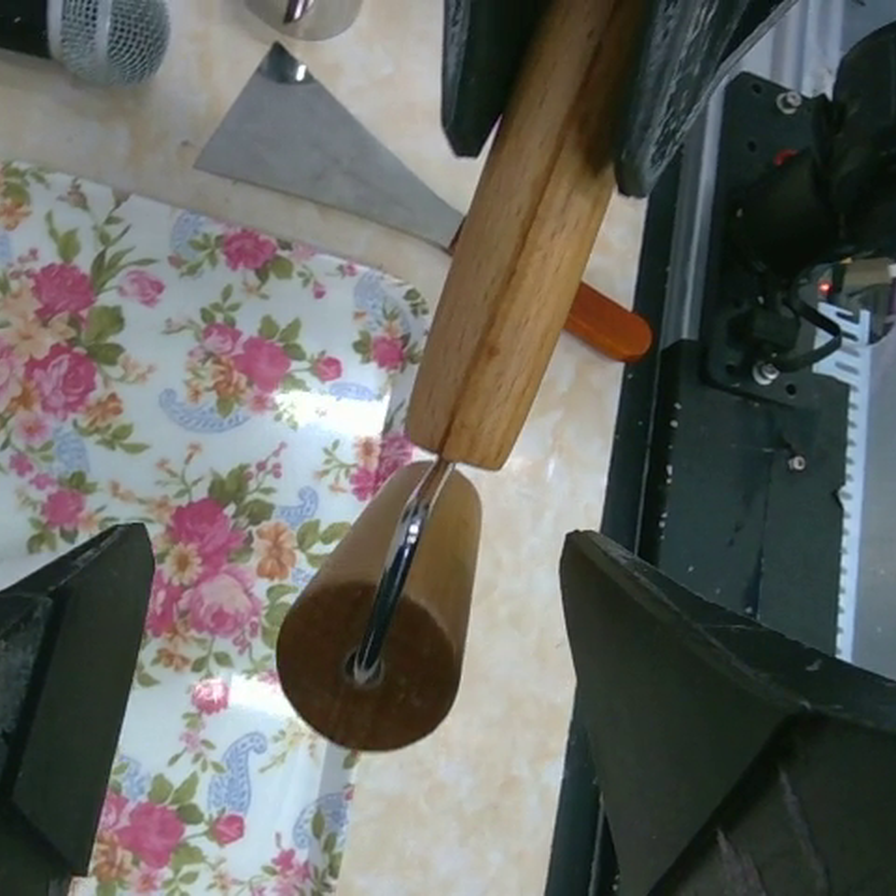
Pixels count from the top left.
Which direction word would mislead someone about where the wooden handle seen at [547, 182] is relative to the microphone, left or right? Left
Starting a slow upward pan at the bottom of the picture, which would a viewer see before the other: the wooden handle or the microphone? The wooden handle
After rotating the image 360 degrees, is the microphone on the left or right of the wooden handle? Left
